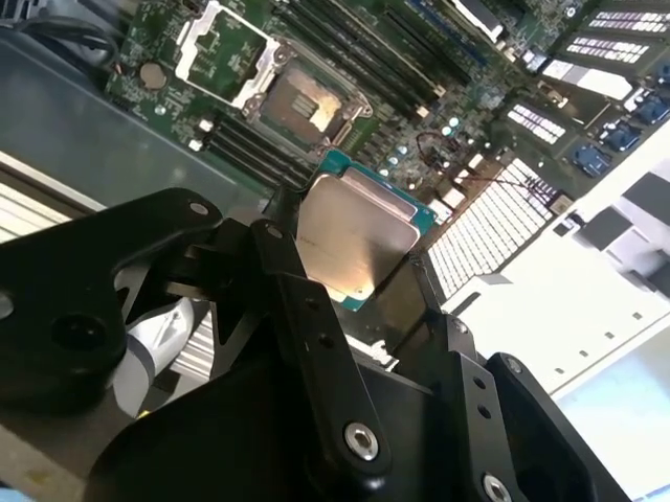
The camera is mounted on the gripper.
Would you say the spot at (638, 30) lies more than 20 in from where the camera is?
No.
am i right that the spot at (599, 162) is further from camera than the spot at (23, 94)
No.
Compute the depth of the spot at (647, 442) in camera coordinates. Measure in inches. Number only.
82.9
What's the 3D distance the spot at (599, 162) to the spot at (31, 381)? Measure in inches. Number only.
11.5
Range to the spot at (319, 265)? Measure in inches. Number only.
5.9
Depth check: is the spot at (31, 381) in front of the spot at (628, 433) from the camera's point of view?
Yes.
